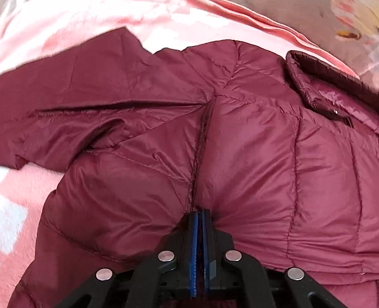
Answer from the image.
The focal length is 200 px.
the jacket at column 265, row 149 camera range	13.3 centimeters
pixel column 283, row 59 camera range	23.5 centimeters
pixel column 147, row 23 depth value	28.1 centimeters
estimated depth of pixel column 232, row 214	11.0 centimeters
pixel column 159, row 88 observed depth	15.9 centimeters
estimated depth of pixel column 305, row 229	10.3 centimeters
